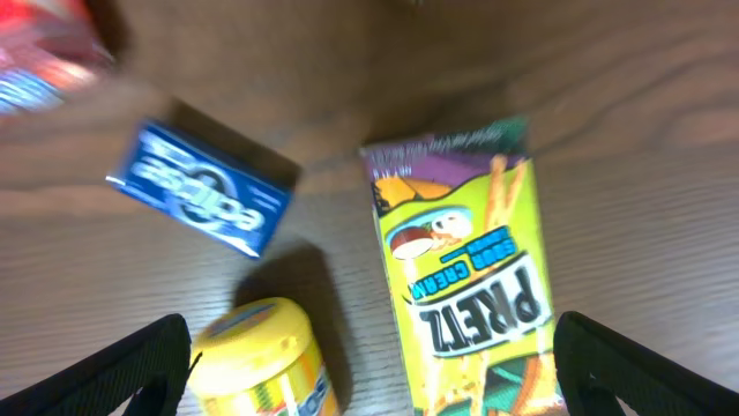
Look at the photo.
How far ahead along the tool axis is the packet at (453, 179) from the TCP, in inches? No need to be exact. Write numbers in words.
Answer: three inches
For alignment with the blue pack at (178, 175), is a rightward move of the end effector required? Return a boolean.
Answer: false
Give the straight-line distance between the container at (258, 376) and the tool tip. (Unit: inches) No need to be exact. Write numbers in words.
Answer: three inches
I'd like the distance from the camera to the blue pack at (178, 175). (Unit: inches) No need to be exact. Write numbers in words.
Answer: seven inches
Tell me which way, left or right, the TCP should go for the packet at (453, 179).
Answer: right
